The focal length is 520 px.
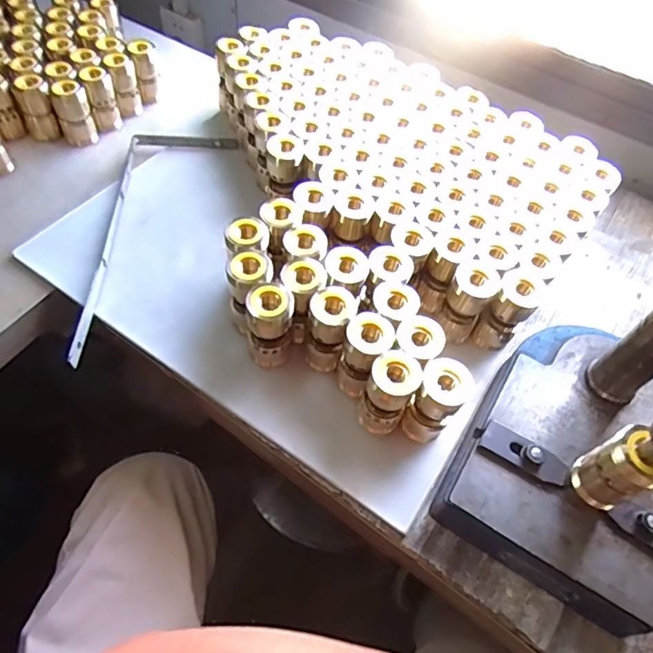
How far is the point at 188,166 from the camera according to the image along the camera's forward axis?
0.663 m

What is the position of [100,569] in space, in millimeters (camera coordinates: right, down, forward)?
(-227, 243, 518)

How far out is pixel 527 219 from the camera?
1.762ft

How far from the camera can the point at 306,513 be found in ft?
3.776

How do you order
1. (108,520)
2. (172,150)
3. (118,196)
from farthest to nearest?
(172,150)
(118,196)
(108,520)

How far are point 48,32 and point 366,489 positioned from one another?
0.730 meters

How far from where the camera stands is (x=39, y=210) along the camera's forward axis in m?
0.599

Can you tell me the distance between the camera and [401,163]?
571mm

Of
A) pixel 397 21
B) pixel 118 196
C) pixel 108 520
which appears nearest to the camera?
pixel 108 520

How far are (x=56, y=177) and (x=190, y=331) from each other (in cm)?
28.4

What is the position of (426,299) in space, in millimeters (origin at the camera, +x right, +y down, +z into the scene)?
(110, -30, 567)

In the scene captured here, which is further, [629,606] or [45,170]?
[45,170]

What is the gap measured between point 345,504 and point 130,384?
0.795 meters

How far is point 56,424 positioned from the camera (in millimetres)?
1091

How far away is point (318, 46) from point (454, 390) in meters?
0.514

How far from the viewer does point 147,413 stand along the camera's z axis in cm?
114.2

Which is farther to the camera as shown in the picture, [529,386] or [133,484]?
[133,484]

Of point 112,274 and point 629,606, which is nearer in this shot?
point 629,606

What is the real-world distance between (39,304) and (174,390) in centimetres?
63.1

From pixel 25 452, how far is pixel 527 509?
1.021 metres

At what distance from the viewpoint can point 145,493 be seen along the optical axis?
567 millimetres

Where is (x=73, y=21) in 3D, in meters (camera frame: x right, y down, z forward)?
(-0.356, -0.429, 0.726)

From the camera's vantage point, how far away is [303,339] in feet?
1.735
